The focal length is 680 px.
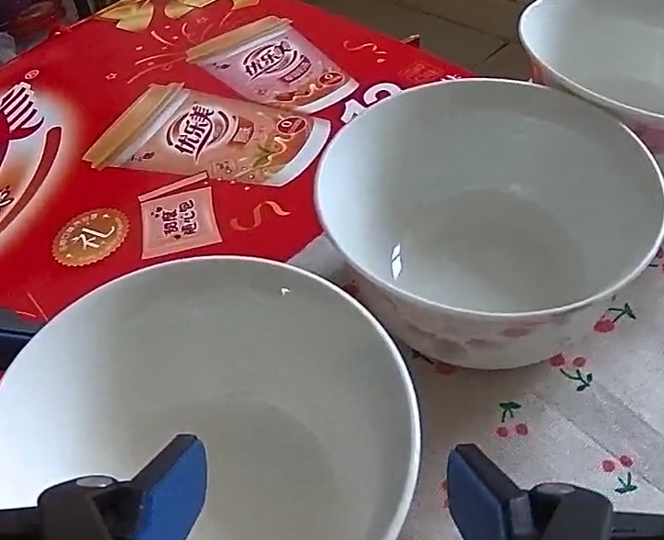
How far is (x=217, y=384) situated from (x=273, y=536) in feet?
0.15

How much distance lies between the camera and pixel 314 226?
0.31m

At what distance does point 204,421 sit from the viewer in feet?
0.59

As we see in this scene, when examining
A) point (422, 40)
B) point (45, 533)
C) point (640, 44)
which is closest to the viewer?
point (45, 533)

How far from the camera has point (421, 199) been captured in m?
0.25

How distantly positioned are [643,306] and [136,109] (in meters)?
0.31

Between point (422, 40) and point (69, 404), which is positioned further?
point (422, 40)

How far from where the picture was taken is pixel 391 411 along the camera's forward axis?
14.8 cm

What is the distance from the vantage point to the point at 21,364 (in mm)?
171

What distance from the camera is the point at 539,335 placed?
0.601 ft

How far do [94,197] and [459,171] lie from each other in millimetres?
198

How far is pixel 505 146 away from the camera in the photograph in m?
0.24

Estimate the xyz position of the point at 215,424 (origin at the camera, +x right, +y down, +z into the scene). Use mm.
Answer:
(-31, 41, 178)

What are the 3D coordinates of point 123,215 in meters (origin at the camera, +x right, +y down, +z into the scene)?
(-0.104, -0.028, 0.331)

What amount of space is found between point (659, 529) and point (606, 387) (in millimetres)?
134

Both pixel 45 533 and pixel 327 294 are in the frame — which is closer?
pixel 45 533

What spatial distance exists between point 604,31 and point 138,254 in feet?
0.79

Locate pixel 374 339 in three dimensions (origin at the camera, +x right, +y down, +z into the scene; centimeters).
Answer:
(1.0, 1.6, 15.4)

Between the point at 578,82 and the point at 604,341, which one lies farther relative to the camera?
the point at 578,82

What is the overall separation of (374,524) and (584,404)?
0.10 meters

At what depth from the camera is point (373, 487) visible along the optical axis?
0.15m

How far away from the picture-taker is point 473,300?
0.24 metres

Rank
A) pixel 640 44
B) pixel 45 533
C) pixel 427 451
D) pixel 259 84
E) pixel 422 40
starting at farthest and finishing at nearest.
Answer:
pixel 422 40 > pixel 259 84 > pixel 640 44 > pixel 427 451 > pixel 45 533
